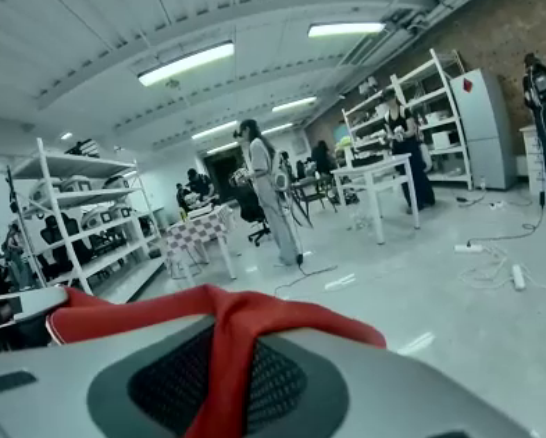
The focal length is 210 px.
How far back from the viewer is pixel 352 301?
1483 millimetres

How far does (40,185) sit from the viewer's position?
1190 mm

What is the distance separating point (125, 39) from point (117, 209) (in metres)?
2.20

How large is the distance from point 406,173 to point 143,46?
10.091 ft

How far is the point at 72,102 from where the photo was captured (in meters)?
1.81

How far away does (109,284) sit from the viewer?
228.6 centimetres

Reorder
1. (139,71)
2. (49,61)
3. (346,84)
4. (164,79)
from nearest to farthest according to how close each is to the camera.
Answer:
1. (49,61)
2. (139,71)
3. (164,79)
4. (346,84)

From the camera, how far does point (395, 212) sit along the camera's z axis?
2937 millimetres

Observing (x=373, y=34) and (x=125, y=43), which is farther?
(x=373, y=34)

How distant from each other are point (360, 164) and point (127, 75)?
10.345 ft

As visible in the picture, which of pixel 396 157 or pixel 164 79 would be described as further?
pixel 164 79

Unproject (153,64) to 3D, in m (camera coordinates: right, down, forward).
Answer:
(-1.491, -2.080, 2.050)

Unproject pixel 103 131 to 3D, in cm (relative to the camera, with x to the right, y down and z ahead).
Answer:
(-304.4, -162.7, 281.9)

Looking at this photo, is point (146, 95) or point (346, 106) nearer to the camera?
point (146, 95)

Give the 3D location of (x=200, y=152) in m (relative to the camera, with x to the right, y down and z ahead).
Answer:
(-1.758, -1.676, 4.810)

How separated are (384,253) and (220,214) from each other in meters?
1.69

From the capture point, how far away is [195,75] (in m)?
2.80

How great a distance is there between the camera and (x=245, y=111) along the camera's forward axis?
4667 millimetres

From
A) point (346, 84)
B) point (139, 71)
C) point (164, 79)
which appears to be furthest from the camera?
point (346, 84)

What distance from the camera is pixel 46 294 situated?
138 mm

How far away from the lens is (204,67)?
267.2 cm

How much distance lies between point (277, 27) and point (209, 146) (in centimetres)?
308.0

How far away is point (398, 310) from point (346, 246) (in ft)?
3.79
